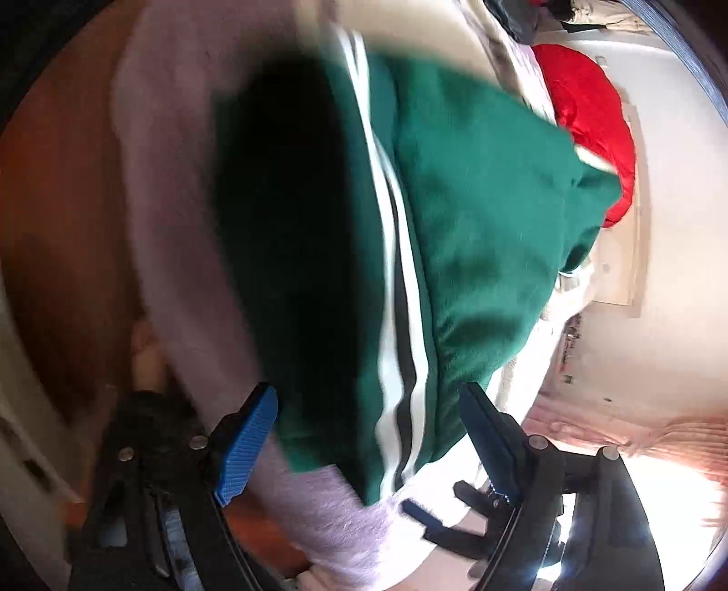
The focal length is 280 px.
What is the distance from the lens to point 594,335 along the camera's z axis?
1.594 metres

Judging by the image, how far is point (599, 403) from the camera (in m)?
1.562

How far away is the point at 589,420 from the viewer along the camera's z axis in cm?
136.1

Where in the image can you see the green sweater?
(478, 218)

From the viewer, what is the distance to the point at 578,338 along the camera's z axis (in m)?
1.699

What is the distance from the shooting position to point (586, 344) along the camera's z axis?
1.660 meters

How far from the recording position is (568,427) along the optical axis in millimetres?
1342

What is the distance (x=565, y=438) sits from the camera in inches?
51.68

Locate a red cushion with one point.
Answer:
(587, 118)

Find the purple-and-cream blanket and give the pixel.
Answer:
[181,237]

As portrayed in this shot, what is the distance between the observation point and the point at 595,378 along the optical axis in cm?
166.7
